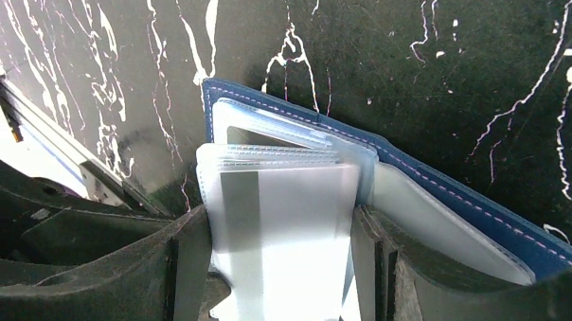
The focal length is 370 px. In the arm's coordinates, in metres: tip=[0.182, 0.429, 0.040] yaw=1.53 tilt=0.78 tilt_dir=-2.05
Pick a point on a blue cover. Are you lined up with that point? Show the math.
Blue cover: pixel (544, 251)
Where the gripper would land, going straight down: (283, 211)
Offset right in the image ~ 0.084 m
Offset up in the image ~ 0.020 m, after correcting for the viewing angle (in raw pixels, the point is below the landing spot)
Image right, in the arm's axes = (cos(yaw), sin(yaw)) = (cos(1.53), sin(1.53)) = (0.041, 0.999)
Image up, in the arm's axes = (-sin(yaw), cos(yaw)) = (-0.999, 0.041)
Move = offset right * image right + offset up * image up = 0.084 * (0.041, 0.999) + 0.020 * (-0.999, 0.041) = (-0.017, 0.085) m
Target = tip + move = (0.182, 0.429) + (-0.017, 0.085) = (0.165, 0.514) m
Distance to move = sqrt((-0.017)**2 + 0.085**2) = 0.087 m
Lined up (within 0.02 m)? 0.087 >= 0.02, so no
